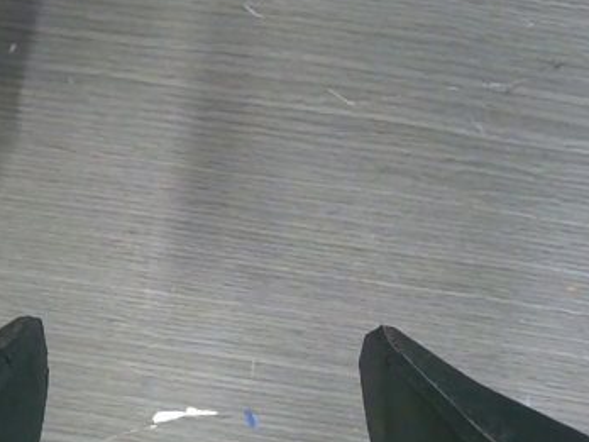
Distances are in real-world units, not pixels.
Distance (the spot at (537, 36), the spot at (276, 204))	11.8 centimetres
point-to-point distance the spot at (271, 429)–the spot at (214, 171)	11.1 centimetres
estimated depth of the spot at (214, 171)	29.2 centimetres
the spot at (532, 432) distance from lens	9.2 centimetres
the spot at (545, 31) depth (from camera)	29.4 centimetres
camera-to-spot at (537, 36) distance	29.4 centimetres
